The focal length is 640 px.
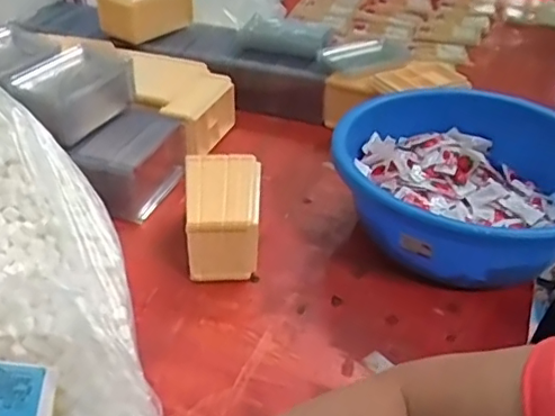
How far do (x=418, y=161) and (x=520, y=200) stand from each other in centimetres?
13.7

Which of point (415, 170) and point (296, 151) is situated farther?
point (296, 151)

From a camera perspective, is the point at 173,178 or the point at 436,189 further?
the point at 173,178

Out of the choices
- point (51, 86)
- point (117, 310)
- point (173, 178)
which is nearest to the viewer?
point (117, 310)

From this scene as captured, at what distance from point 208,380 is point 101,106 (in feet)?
1.400

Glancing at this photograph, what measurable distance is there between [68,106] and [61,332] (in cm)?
36.2

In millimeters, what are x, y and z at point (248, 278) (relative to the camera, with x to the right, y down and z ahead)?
(-32, 78, 703)

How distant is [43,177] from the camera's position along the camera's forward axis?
1.966 feet

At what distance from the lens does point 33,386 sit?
48.7 centimetres

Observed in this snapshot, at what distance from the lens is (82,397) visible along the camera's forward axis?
49.8 cm

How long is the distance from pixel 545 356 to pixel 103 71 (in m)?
0.720

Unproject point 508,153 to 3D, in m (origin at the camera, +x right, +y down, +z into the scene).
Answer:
(0.312, -0.074, 0.847)

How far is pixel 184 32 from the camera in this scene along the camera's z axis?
3.531 ft

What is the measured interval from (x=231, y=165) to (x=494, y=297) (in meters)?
0.334

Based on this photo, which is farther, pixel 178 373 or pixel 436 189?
pixel 436 189

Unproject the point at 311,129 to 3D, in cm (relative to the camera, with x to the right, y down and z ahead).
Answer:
(5.2, -12.1, 97.8)

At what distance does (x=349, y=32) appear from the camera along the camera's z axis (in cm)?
126.9

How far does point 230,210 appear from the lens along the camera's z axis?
0.676 meters

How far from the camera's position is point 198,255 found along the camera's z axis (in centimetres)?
68.2

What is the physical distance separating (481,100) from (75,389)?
60.3cm

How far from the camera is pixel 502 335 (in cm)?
66.5

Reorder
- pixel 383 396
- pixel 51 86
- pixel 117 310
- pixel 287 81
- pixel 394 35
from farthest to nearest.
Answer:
pixel 394 35
pixel 287 81
pixel 51 86
pixel 117 310
pixel 383 396

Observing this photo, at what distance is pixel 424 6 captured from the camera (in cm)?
143.4
